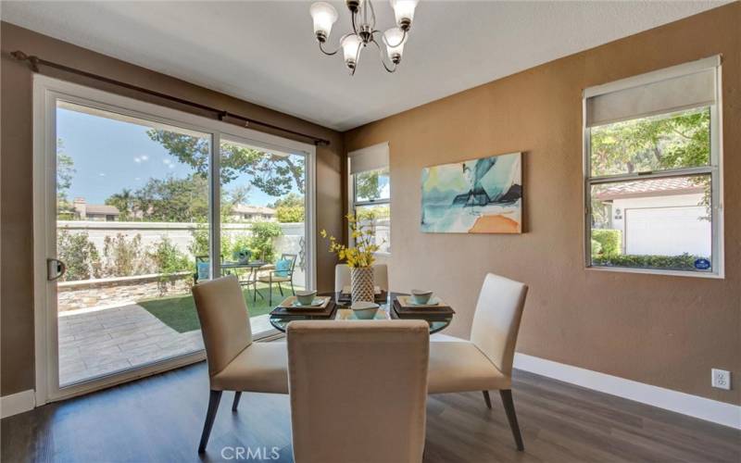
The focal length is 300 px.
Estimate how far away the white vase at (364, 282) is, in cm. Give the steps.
Edge pixels: (361, 267), (362, 302)
Actual size ≈ 23.4 cm
Size in the image = √((362 - 361)² + (302 - 267)²) = 35 px
Distance = focal length × actual size / size in the image = 300 × 23.4 / 35 = 200.6 cm
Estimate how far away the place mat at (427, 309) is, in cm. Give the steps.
Edge pixels: (391, 306), (452, 308)
Actual size ≈ 37.4 cm
Size in the image = √((452 - 391)² + (308 - 306)²) = 61 px
Distance = focal length × actual size / size in the image = 300 × 37.4 / 61 = 183.9 cm
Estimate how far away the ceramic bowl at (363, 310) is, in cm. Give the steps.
Edge pixels: (351, 308), (379, 308)
Actual size ≈ 15.3 cm
Size in the image = 379 - 351 = 28 px
Distance = focal length × actual size / size in the image = 300 × 15.3 / 28 = 163.9 cm
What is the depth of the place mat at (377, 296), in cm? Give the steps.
Edge pixels: (338, 296), (387, 296)
Actual size ≈ 36.0 cm
Size in the image = 387 - 338 = 49 px
Distance = focal length × actual size / size in the image = 300 × 36.0 / 49 = 220.4 cm
